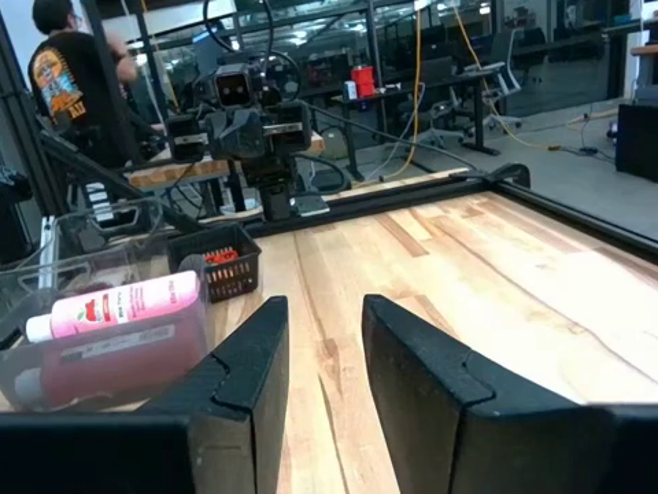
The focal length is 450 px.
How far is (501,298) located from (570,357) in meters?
0.10

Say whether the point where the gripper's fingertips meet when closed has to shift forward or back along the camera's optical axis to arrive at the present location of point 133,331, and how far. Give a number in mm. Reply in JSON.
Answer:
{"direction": "forward", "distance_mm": 281}

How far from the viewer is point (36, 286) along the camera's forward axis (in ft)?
1.55

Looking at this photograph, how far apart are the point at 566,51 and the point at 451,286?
5.11 meters

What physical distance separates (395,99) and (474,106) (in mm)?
845

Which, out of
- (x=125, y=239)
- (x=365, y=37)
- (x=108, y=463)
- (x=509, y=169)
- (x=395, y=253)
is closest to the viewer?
(x=108, y=463)

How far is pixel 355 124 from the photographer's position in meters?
4.24

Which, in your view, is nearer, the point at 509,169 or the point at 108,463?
the point at 108,463

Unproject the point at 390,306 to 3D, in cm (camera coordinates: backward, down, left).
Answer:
(-9.7, 1.3, -1.3)

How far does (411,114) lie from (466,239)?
399.5cm

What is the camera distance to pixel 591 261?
511 millimetres

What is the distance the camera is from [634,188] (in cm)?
312.4

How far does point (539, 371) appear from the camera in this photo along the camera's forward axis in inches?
14.26

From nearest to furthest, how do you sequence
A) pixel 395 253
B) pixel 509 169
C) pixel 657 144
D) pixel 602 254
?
pixel 602 254 < pixel 395 253 < pixel 509 169 < pixel 657 144

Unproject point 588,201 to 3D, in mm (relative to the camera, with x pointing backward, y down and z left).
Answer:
(-3045, -300, -1687)

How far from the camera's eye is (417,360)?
0.236 ft

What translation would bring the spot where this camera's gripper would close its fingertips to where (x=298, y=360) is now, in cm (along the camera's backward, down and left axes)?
(-31.2, 8.9, 3.1)

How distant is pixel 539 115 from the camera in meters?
4.80

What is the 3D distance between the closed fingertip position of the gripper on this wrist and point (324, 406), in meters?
0.27

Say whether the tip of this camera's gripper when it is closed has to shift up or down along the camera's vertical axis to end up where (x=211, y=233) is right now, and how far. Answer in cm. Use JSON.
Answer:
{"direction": "up", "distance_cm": 3.8}

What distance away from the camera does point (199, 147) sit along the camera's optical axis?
0.58m

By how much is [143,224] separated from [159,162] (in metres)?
1.26

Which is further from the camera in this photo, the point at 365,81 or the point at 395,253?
the point at 365,81

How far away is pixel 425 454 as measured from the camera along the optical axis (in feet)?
0.23

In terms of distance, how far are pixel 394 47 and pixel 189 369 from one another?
417.5cm

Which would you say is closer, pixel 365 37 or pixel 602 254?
pixel 602 254

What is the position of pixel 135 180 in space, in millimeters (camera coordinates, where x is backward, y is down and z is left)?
(-1735, -267, 780)
